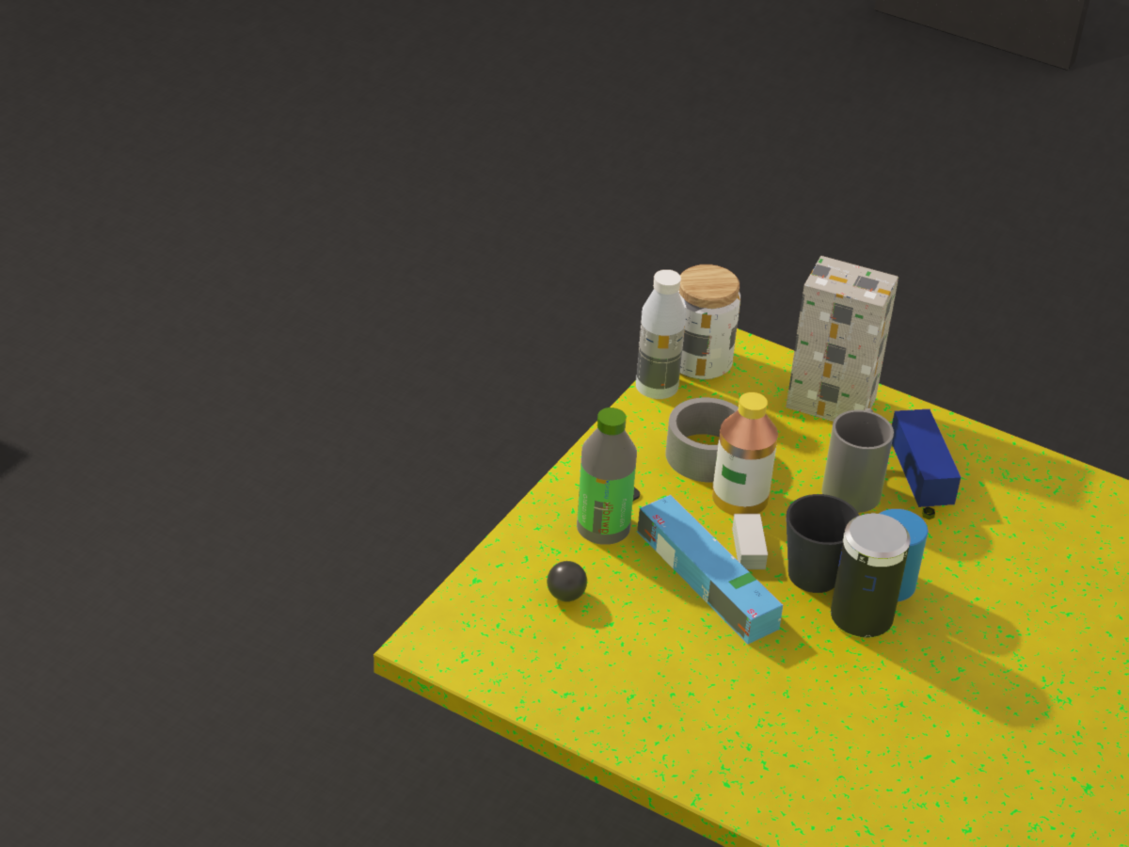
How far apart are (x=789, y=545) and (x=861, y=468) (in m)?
0.143

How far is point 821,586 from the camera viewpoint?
83.74 inches

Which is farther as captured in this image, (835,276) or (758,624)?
(835,276)

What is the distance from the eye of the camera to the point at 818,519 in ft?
7.043

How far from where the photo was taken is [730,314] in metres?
2.349

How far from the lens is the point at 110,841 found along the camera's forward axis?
2.656 m

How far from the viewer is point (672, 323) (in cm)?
230.5

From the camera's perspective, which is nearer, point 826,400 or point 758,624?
point 758,624

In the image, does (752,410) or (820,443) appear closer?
(752,410)

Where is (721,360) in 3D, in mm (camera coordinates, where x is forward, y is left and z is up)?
(2388, -186, 74)

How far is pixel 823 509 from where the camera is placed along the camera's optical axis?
2.140 m

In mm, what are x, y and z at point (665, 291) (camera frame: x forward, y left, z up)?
(2287, -115, 150)

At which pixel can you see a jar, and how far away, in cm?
(708,320), 234.2 cm

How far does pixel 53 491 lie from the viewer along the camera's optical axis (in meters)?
3.176

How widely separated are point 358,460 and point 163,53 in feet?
4.546

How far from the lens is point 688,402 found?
2.296m

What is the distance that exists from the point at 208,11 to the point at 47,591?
1796 millimetres

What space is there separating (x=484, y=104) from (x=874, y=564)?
91.27 inches
